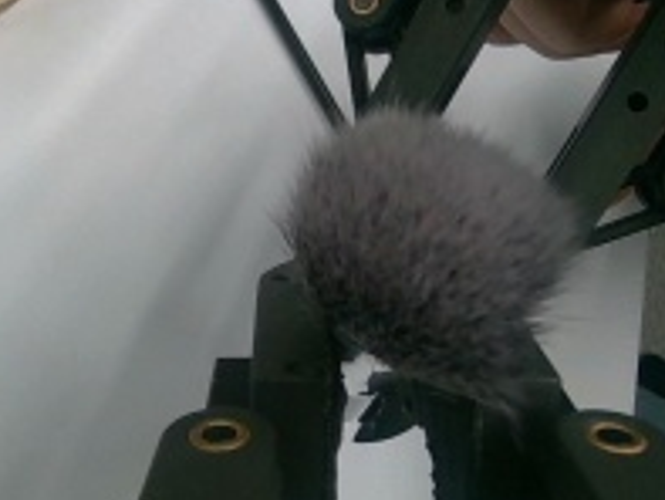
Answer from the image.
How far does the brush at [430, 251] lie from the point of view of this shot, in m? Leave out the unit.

0.087

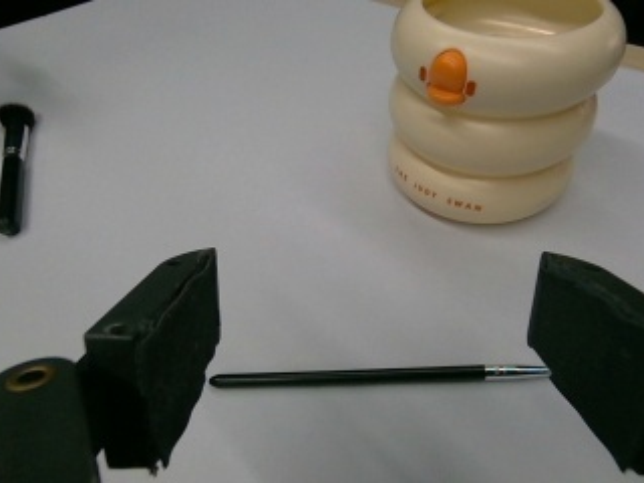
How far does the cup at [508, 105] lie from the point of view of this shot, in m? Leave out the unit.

0.178

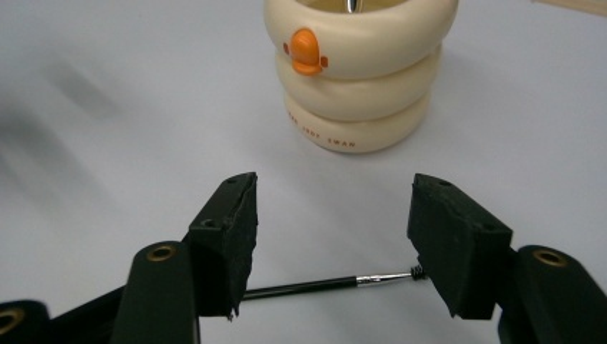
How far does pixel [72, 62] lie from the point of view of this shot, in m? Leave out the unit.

0.329

